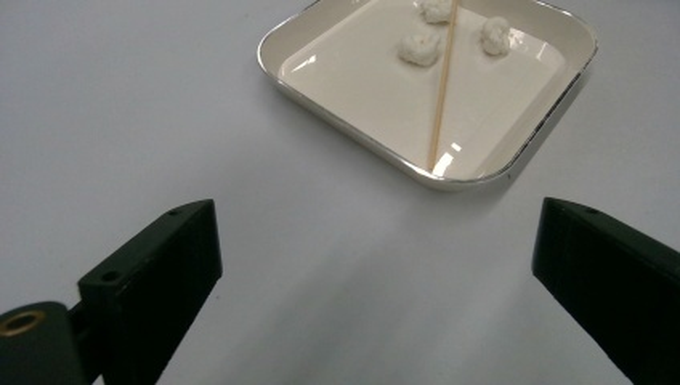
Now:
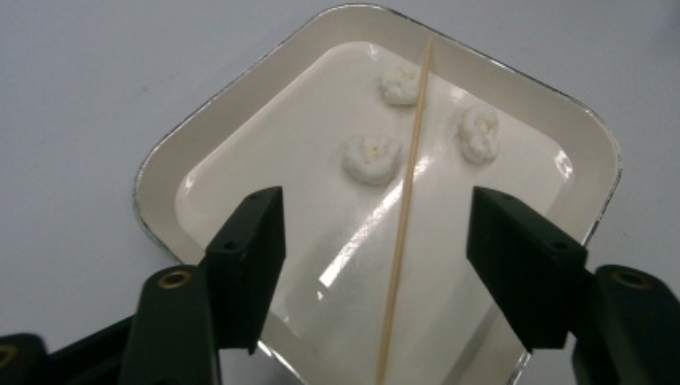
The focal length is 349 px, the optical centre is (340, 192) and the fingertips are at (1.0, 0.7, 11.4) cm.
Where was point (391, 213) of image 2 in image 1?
[434, 81]
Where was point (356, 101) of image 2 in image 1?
[405, 21]
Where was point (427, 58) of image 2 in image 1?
out of view
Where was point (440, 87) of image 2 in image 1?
[466, 13]
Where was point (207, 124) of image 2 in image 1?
[299, 27]
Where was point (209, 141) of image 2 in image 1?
[301, 39]
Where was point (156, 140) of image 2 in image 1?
[265, 30]
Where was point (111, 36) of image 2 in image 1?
out of view
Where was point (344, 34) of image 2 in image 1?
out of view
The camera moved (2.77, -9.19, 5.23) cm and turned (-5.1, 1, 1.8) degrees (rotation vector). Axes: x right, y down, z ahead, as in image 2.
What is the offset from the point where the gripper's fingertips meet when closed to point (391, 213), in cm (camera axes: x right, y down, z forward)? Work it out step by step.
Same point in image 1: (434, 81)
Lens distortion: small
Corrected for the turn = (434, 81) rotated by (5.1, -1, -1.8) degrees = (426, 43)
Disparity in y = 43 - 213 = -170 px
Pixels from centre = 43 - 192 = -149 px
Depth = (focal length * move down - pixels from centre * move ahead) / disparity = (349 * (-9.19) - (-149) * 5.23) / (-170) = (-3207.31 - (-779.27)) / (-170) = -2428.04 / (-170) = 14.3 cm
Right of the camera = (x - centre x) * depth / focal length = (391 - 340) * 14.3 / 349 = 2.1 cm
Down from the camera = (y - centre y) * depth / focal length = (213 - 192) * 14.3 / 349 = 0.9 cm
Offset = (right, down, depth) - fingertips = (2.1, 0.9, 14.3) - (1.0, 0.7, 11.4) = (1.1, 0.2, 2.9) cm
If I closed now, would that point be between the fingertips? no
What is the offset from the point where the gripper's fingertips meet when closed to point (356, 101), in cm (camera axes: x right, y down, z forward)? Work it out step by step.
Same point in image 1: (405, 21)
Lens distortion: small
Corrected for the turn = (405, 21) rotated by (5.1, -1, -1.8) degrees = (396, -21)
Disparity in y = -21 - 101 = -122 px
Pixels from centre = -21 - 192 = -213 px
Depth = (focal length * move down - pixels from centre * move ahead) / disparity = (349 * (-9.19) - (-213) * 5.23) / (-122) = (-3207.31 - (-1113.99)) / (-122) = -2093.32 / (-122) = 17.2 cm
Right of the camera = (x - centre x) * depth / focal length = (356 - 340) * 17.2 / 349 = 0.8 cm
Down from the camera = (y - centre y) * depth / focal length = (101 - 192) * 17.2 / 349 = -4.5 cm
Offset = (right, down, depth) - fingertips = (0.8, -4.5, 17.2) - (1.0, 0.7, 11.4) = (-0.2, -5.2, 5.8) cm
If I closed now, would that point be between the fingertips? no
